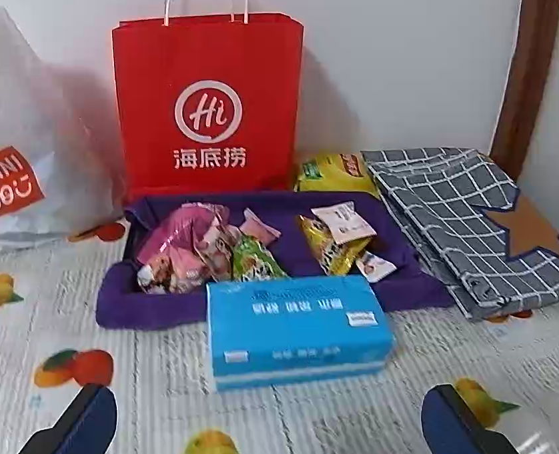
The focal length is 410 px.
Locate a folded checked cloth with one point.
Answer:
[477,227]

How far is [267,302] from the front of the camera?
1.150 ft

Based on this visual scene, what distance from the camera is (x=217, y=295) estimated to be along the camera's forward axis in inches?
13.99

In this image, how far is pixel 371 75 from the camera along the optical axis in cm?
63.9

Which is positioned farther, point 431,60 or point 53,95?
point 431,60

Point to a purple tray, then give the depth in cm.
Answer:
(143, 310), 38.0 cm

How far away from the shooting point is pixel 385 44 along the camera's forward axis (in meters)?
0.610

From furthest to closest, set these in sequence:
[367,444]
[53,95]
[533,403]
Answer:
[53,95] > [533,403] > [367,444]

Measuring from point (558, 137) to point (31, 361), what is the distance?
872 mm

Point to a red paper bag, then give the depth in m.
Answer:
[208, 107], 0.499 m

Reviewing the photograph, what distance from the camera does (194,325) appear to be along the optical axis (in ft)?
1.314

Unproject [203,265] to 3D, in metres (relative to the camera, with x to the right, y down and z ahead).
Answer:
(-0.074, 0.037, 0.394)

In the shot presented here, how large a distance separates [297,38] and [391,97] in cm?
26.7

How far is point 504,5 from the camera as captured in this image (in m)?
0.593

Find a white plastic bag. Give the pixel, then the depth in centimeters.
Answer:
[3,160], 41.6 centimeters

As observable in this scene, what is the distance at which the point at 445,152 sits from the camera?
673mm

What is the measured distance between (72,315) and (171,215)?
0.159 meters

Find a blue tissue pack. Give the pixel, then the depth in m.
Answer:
[300,330], 0.328 m

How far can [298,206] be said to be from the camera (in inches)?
22.94

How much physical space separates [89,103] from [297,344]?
47.4cm

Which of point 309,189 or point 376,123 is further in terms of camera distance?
point 376,123

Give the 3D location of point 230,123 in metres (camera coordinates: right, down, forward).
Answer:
(-0.062, -0.135, 0.517)
